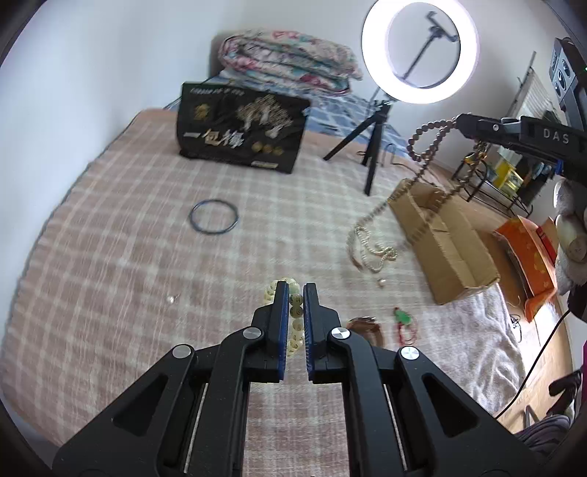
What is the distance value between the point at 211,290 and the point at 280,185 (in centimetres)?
22.8

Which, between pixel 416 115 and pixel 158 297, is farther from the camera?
pixel 416 115

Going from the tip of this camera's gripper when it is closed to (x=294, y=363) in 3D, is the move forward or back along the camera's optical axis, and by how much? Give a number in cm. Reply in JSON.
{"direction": "forward", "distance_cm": 7.9}

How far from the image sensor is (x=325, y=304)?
0.265 m

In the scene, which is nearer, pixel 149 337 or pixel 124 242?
pixel 149 337

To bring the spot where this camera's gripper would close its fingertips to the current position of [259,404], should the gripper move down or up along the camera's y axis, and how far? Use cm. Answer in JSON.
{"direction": "down", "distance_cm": 13.4}

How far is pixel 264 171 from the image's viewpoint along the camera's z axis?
0.414 meters

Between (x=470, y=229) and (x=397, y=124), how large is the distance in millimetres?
1607

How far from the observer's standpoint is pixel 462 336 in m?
0.268

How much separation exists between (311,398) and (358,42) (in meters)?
1.821

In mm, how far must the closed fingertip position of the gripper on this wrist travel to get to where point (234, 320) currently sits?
129

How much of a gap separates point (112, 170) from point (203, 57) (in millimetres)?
802

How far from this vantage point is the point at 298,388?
0.625 ft

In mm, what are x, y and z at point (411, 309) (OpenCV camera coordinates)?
(174, 115, 287)

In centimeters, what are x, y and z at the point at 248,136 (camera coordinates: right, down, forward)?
(-8.1, -17.0, 37.5)

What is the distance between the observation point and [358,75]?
0.950m

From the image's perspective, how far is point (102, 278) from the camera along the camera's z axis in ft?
0.646

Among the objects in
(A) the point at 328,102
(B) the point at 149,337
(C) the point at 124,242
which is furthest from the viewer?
(A) the point at 328,102

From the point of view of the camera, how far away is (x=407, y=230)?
0.390 meters

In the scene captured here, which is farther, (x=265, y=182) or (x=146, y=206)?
(x=265, y=182)

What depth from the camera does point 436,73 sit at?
1.205 metres

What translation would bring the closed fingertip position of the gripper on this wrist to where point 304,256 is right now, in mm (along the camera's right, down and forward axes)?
(14, -1, 176)

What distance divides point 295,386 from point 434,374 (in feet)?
0.616

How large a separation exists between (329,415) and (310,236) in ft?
0.796

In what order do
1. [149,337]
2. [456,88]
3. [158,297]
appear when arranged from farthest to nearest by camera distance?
[456,88] → [158,297] → [149,337]

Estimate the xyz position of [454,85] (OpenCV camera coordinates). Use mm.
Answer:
(332, -302, 306)

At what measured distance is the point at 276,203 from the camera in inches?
14.22
